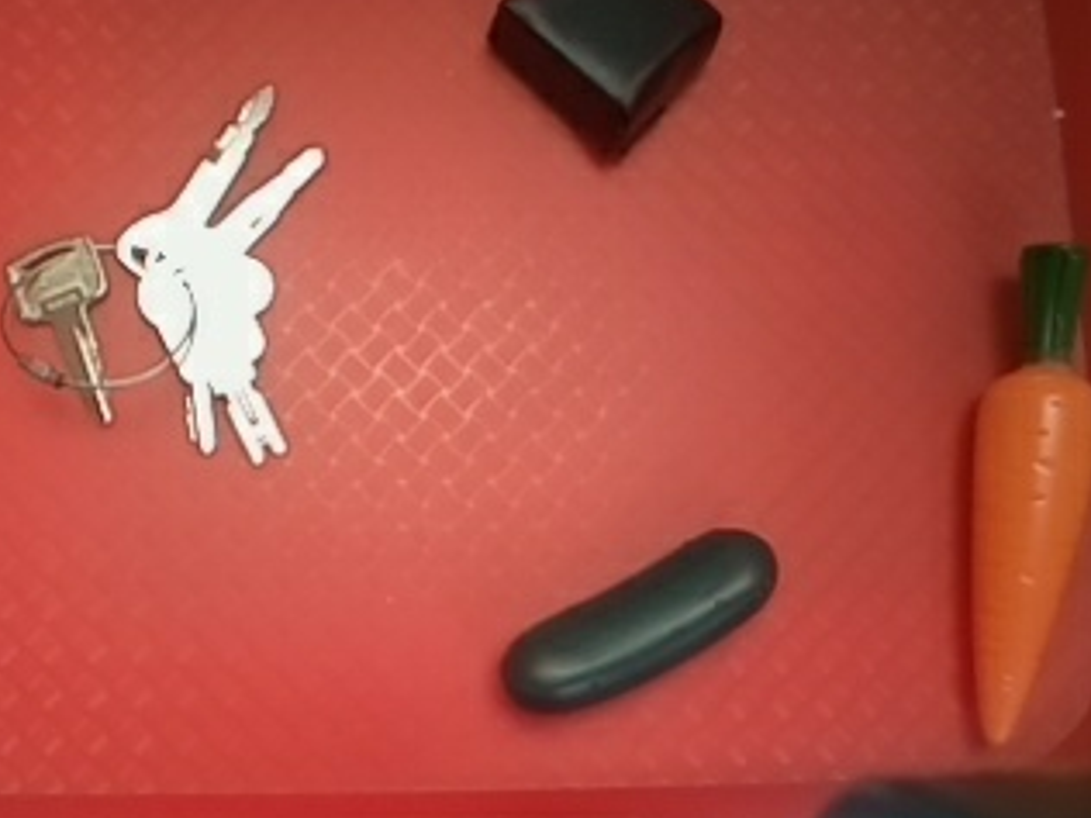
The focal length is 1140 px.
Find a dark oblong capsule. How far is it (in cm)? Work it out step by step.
Pixel: (640, 619)
Edges: (511, 698), (771, 556)
Size in the image = √((771 - 511)² + (698 - 556)²) = 296 px
Real size ≈ 7.6 cm
Depth = focal length × real size / size in the image = 1140 × 7.6 / 296 = 29.3 cm
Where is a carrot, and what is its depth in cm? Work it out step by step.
Pixel: (1030, 512)
Edges: (1017, 728), (1051, 246)
Size in the image = √((1051 - 1017)² + (728 - 246)²) = 483 px
Real size ≈ 12.8 cm
Depth = focal length × real size / size in the image = 1140 × 12.8 / 483 = 30.2 cm
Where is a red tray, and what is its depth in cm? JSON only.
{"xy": [378, 747], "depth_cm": 29.8}
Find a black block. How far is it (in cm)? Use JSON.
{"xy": [605, 25], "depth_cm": 29.4}
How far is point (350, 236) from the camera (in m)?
0.309
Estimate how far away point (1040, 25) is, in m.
0.318
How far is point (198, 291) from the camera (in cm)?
30.5
